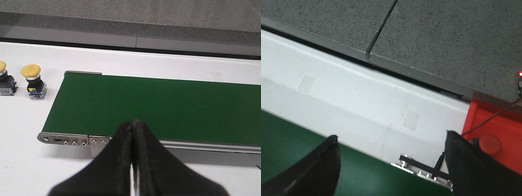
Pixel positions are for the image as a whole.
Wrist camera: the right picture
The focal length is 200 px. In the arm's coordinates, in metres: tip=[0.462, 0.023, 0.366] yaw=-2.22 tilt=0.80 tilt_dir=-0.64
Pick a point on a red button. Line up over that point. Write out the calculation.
Red button: at (489, 144)
Where the gripper would land: (396, 175)
Gap right in the image ≈ 0.169 m
Gap up in the image ≈ 0.049 m
Image right, in the arm's axes = (cos(yaw), sin(yaw)) = (cos(-2.22), sin(-2.22)) = (-0.605, -0.797)
Image up, in the arm's axes = (-sin(yaw), cos(yaw)) = (0.797, -0.605)
Move = gap right × image right + gap up × image up = 0.169 × (-0.605, -0.797) + 0.049 × (0.797, -0.605) = (-0.063, -0.164) m
New position = tip + move = (0.462, 0.023) + (-0.063, -0.164) = (0.399, -0.141) m
Distance to move = √((-0.063)² + (-0.164)²) = 0.176 m
Lined up already (within 0.02 m)? 0.176 ≥ 0.02, so no
